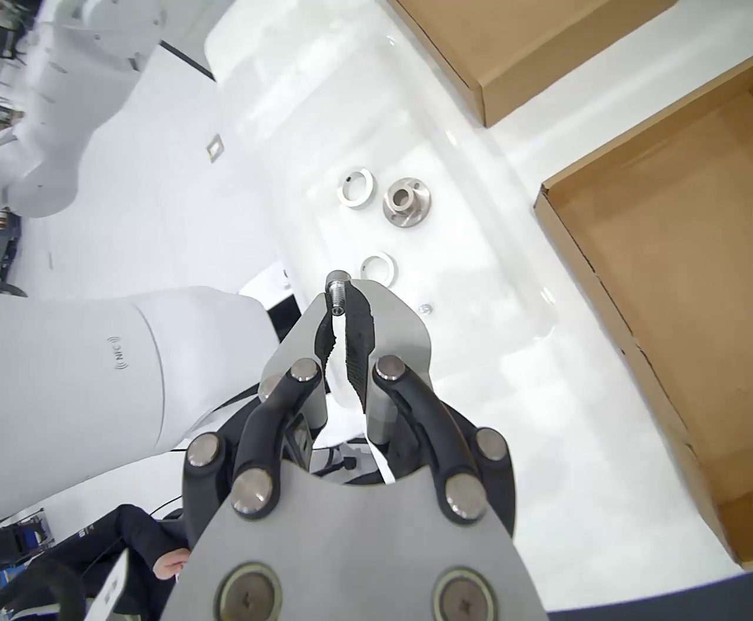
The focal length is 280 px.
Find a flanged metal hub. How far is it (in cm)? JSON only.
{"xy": [406, 203], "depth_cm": 30.5}
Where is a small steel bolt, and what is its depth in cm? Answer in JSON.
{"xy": [337, 287], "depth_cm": 12.9}
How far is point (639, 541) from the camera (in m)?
0.23
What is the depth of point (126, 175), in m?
2.04
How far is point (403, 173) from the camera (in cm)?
33.1
